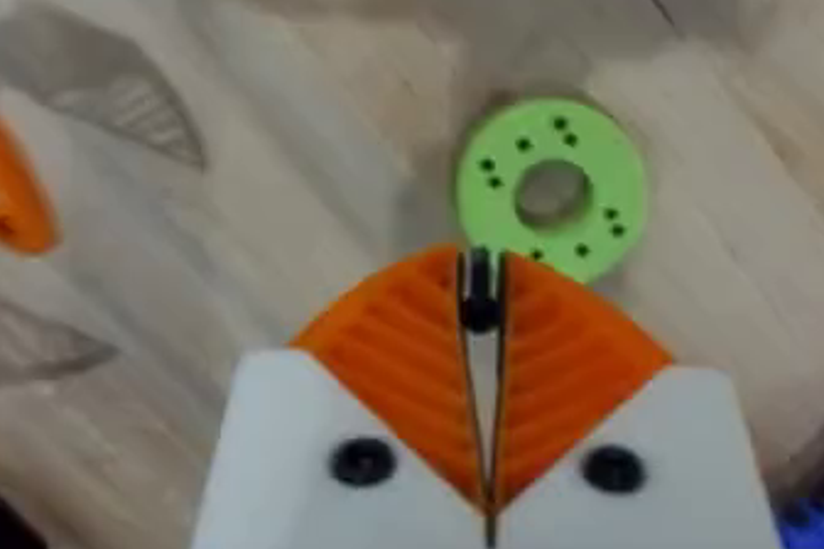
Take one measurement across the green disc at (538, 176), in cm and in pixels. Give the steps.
True size: about 8.9 cm
Opposite edges: (463, 149), (643, 214)
Size in pixels = sqrt((643 - 463)^2 + (214 - 149)^2) = 191 px
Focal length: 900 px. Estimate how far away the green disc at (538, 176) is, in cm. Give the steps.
Distance = focal length * true size / size in pixels = 900 * 8.9 / 191 = 41.9 cm
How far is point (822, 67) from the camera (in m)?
0.43
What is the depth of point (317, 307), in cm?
44.0
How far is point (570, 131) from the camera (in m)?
0.41
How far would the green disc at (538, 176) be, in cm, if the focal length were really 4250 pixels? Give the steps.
Distance = focal length * true size / size in pixels = 4250 * 8.9 / 191 = 198.0 cm
